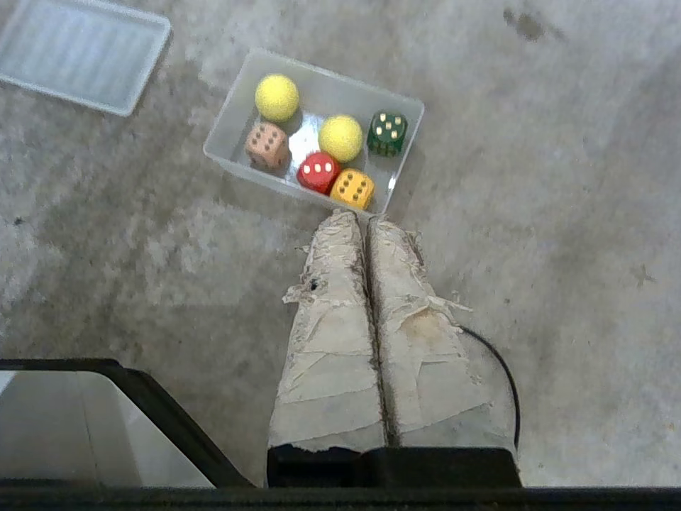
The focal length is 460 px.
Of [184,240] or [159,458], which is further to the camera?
[184,240]

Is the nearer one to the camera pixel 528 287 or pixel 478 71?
pixel 528 287

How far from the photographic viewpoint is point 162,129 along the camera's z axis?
0.694 metres

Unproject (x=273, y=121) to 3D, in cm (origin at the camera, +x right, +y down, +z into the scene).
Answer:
(-10.2, -20.2, 68.5)

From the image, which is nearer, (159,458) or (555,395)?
(159,458)

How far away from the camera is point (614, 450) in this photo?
60.5 cm

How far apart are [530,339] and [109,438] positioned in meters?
0.521

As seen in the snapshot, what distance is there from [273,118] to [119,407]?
0.443m

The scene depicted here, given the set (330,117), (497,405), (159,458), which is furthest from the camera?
(330,117)

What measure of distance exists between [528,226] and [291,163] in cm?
35.5

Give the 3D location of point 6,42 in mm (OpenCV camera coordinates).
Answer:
(-556, -354, 730)

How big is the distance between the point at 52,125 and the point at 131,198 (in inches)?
7.40

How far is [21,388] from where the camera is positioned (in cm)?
37.6

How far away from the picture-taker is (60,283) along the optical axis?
0.643 meters

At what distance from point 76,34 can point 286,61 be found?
382mm

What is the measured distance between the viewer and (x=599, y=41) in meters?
0.724

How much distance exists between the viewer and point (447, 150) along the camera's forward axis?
68.5 centimetres

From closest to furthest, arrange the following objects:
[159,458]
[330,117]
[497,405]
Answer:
[159,458] → [497,405] → [330,117]

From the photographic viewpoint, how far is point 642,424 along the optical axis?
2.012 feet

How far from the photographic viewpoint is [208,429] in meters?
0.599

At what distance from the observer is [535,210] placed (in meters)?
0.665

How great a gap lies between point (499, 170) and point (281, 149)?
0.320m

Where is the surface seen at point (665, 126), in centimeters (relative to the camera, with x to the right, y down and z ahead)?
(48.7, -19.3, 69.6)
